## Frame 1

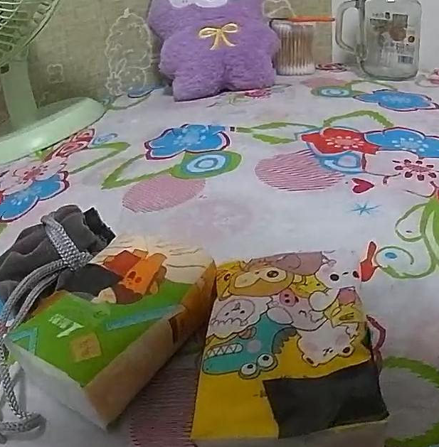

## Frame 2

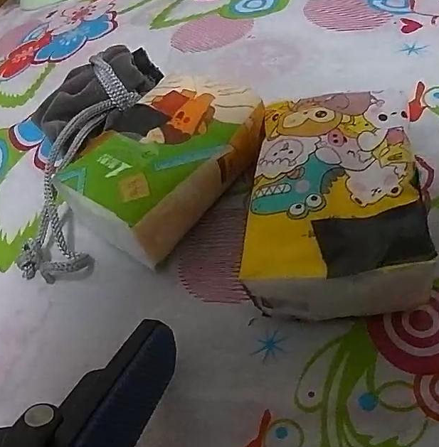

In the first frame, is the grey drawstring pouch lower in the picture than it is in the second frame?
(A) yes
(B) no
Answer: (A)
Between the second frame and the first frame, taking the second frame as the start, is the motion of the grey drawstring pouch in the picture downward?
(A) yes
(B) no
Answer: (A)
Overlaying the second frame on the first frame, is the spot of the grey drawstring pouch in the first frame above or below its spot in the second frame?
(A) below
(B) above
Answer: (A)
